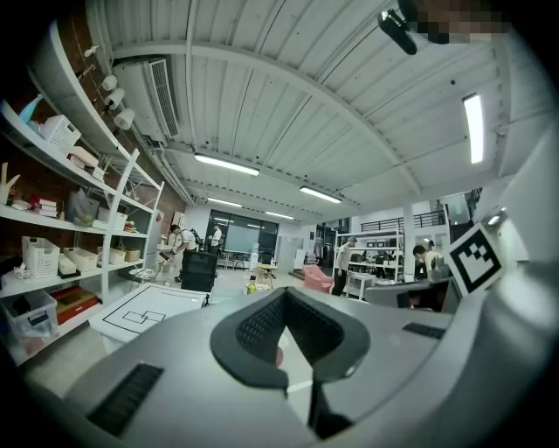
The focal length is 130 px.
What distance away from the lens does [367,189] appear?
3.025 m

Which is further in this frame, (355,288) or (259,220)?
(259,220)

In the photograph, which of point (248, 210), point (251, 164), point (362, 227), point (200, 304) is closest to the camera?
point (200, 304)

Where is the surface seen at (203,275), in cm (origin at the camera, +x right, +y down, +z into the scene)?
(-113.4, 74.0, 167.0)

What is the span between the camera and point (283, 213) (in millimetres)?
5015

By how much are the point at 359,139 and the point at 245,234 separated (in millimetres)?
4593

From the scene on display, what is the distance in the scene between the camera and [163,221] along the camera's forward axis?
3.338m

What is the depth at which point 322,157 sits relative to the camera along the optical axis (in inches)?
90.24

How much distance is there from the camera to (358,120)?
121.8 cm

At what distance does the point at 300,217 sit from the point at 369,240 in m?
2.553

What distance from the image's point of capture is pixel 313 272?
10.852 ft

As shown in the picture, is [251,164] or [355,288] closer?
[251,164]

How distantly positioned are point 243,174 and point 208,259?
7.818 feet

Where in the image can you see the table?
(141,314)

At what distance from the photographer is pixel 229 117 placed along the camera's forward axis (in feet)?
5.294

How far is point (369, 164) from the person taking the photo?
7.219ft

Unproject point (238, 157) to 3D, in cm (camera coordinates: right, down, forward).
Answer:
(-93.3, -142.2, 256.5)

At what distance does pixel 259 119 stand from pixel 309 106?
29.33 inches
